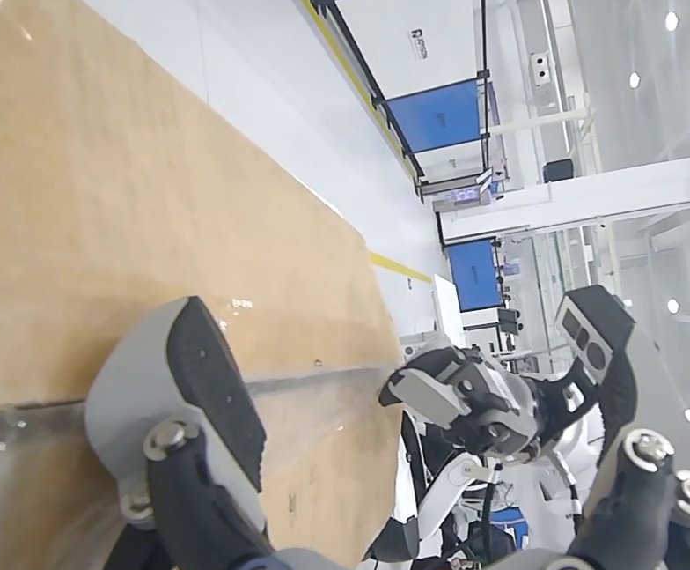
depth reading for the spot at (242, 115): 1.83 m
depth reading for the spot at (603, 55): 5.42 m
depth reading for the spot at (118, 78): 0.14 m
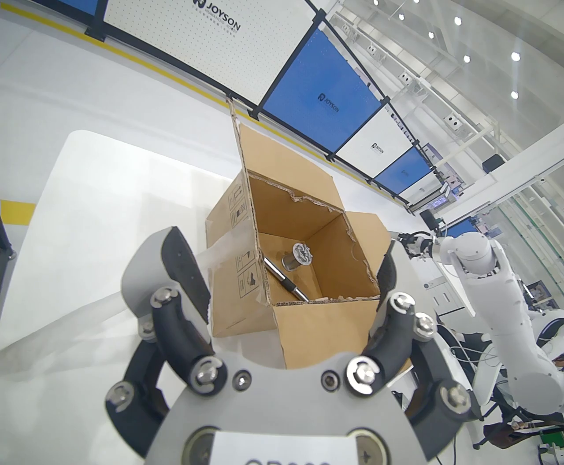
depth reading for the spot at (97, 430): 0.20 m
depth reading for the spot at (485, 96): 4.51 m
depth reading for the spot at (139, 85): 1.43 m
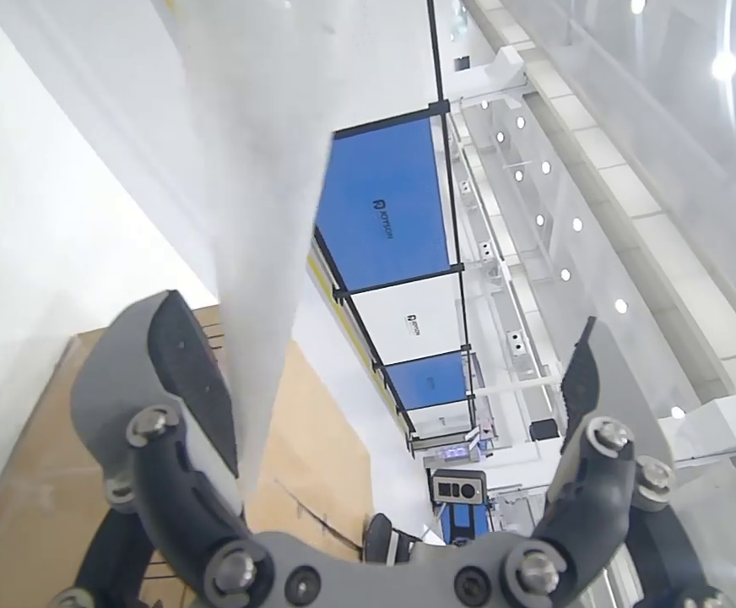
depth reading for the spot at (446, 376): 4.56 m
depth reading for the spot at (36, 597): 0.19 m
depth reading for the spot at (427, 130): 2.39 m
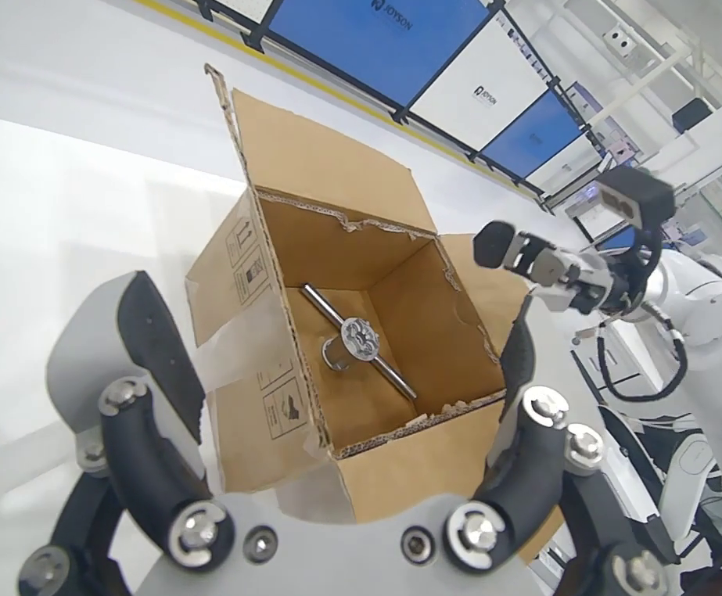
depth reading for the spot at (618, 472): 1.67 m
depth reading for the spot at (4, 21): 1.07 m
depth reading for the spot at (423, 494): 0.27 m
